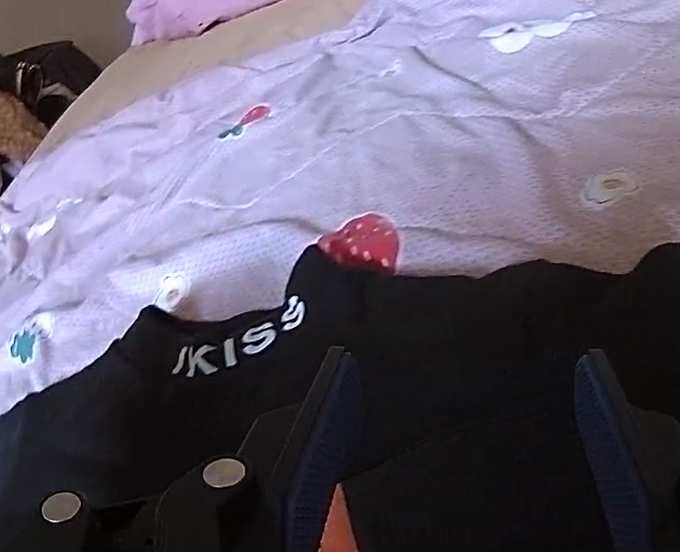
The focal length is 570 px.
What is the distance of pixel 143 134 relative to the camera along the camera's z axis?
0.623 metres

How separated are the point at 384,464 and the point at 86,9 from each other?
3202 mm

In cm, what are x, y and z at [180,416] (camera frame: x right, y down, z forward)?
(-9.0, 7.7, 29.8)

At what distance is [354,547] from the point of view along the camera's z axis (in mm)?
199

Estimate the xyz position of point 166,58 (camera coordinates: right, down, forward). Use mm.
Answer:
(-374, -428, 1073)

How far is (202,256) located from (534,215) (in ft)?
0.760

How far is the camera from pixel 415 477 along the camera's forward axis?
0.678ft

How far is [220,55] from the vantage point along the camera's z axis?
2.889 ft

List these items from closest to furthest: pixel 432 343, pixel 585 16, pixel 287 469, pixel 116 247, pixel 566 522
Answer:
pixel 287 469, pixel 566 522, pixel 432 343, pixel 585 16, pixel 116 247

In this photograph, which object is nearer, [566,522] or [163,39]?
[566,522]

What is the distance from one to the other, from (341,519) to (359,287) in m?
0.124

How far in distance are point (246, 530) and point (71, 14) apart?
317.5 cm

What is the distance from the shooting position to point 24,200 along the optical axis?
0.698 meters

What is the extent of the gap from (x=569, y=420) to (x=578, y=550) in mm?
49

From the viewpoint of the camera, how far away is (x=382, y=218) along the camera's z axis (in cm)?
34.6

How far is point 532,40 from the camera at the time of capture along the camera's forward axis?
407 millimetres

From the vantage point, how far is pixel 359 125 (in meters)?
0.440

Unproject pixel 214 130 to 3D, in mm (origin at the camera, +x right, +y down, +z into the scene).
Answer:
(-132, -145, 561)

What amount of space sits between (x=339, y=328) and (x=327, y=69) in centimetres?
36.4

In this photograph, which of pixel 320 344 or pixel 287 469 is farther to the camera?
pixel 320 344

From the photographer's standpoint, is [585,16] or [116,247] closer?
[585,16]

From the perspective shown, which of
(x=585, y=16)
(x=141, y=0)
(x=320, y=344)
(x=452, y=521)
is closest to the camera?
(x=452, y=521)

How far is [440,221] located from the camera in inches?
12.51
